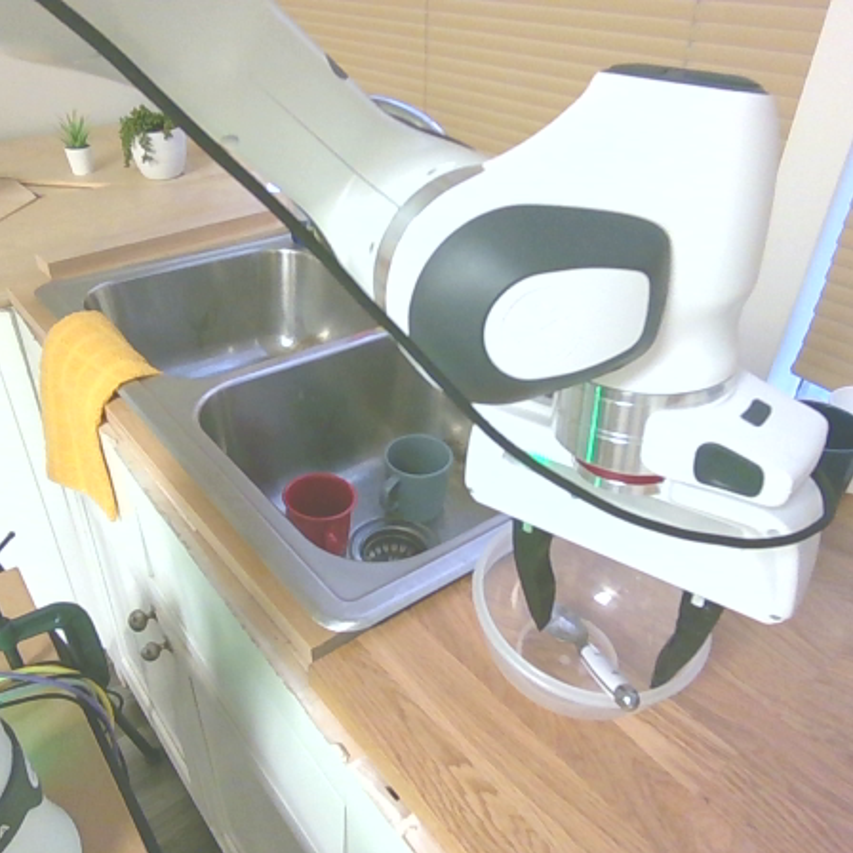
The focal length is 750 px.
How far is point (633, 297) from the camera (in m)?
0.296
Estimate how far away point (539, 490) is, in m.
0.444
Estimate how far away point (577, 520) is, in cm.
43.4
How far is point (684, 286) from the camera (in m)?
0.315
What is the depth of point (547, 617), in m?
0.520
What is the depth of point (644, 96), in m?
0.288
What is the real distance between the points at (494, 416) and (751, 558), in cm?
15.4
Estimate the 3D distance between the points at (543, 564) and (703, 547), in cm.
11.7
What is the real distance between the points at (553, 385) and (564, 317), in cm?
2.9
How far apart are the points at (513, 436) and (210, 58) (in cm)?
25.2
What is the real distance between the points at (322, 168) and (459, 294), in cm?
12.5
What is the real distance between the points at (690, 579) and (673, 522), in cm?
3.3
